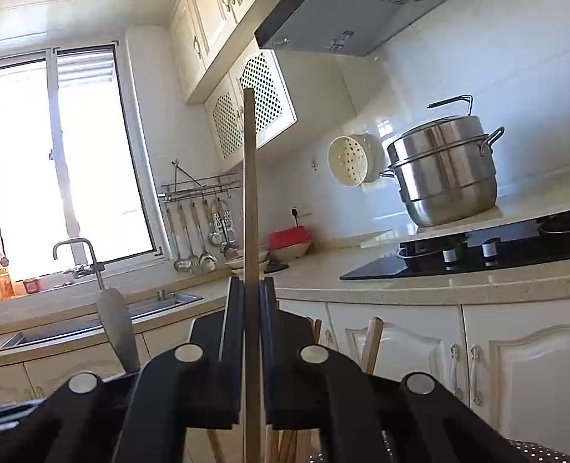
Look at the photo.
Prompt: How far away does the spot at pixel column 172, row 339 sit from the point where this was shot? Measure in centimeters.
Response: Approx. 105.6 centimeters.

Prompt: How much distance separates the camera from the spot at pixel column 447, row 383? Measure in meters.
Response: Approx. 0.599 meters.

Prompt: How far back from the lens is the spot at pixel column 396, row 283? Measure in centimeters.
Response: Approx. 71.8 centimeters.

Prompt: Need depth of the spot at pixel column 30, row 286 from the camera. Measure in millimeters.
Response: Approx. 1282 millimeters.

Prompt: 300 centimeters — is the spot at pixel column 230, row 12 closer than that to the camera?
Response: Yes.

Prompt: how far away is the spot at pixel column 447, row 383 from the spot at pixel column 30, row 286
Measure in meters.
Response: Approx. 1.676 meters.

